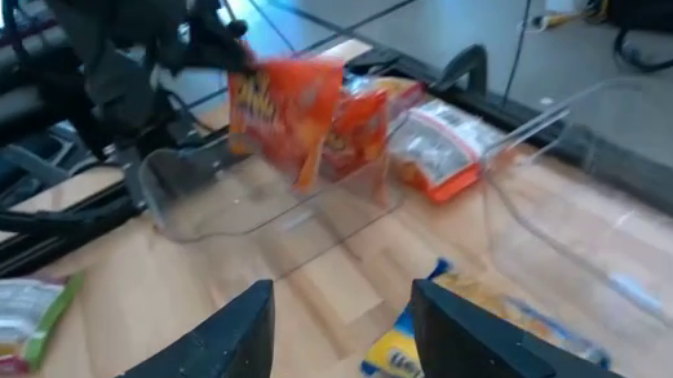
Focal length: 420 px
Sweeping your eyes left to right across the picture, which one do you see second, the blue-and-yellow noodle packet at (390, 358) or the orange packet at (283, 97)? the blue-and-yellow noodle packet
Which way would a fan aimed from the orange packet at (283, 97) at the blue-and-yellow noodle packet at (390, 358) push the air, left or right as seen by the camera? right
